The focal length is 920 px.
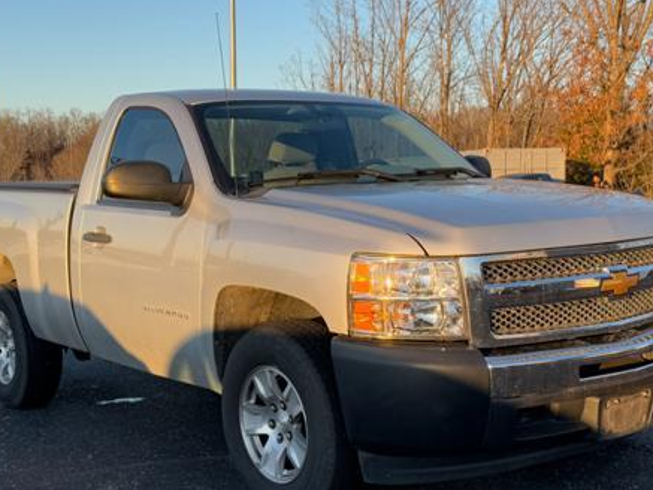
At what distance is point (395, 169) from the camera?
4904mm

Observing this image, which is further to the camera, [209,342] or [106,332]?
[106,332]

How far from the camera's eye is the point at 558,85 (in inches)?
1252

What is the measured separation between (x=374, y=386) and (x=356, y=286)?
15.3 inches

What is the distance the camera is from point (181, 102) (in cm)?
494

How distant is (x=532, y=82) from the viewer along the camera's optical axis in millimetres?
38002

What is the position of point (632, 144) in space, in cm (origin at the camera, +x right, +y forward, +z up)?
(943, 2791, 311)

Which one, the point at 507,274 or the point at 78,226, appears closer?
the point at 507,274

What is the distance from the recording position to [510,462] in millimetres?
3516

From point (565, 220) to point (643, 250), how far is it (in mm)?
505

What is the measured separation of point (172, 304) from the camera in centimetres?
454

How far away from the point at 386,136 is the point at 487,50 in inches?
1274

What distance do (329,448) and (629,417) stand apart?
1.27 metres

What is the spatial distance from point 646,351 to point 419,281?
1090 mm

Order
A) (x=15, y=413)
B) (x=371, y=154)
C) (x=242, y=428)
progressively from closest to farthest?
(x=242, y=428) → (x=371, y=154) → (x=15, y=413)

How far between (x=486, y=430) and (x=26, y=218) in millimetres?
3565

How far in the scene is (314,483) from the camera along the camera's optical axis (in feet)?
12.3

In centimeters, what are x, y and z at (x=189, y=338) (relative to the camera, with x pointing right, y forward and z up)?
(-67, 450, -46)

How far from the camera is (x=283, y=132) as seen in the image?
16.0ft

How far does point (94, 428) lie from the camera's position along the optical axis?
561 centimetres

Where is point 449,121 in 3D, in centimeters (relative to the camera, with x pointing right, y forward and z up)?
(492, 3676, 495)

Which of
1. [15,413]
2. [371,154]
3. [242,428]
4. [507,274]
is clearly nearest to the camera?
[507,274]

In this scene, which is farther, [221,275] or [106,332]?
[106,332]
